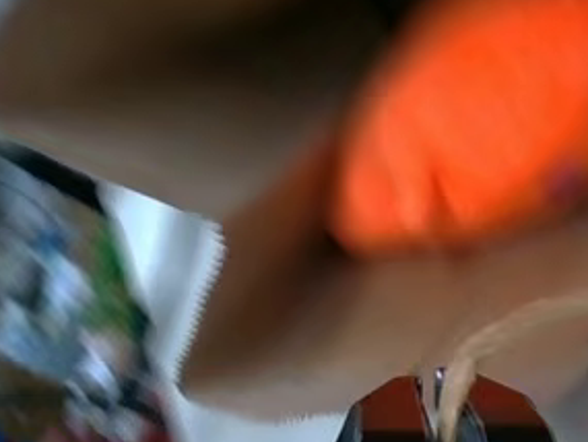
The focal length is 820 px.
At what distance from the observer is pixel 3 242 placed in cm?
29.0

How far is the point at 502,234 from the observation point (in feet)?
0.54

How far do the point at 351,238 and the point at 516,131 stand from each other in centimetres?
4.4

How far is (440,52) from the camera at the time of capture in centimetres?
17.0

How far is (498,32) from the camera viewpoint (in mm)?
164

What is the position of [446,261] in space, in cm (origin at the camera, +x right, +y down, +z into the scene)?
(3.2, 0.8, 17.1)

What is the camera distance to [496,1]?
6.56 inches

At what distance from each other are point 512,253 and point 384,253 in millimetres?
30

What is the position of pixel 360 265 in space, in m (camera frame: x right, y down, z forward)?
(0.015, 0.010, 0.185)

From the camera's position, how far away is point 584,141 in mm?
153

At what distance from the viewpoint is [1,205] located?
0.931ft

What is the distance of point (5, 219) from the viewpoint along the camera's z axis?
11.37 inches

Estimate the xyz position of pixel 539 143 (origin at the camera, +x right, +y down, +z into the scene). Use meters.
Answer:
(0.047, -0.015, 0.156)

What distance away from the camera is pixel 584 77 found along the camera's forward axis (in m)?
0.15
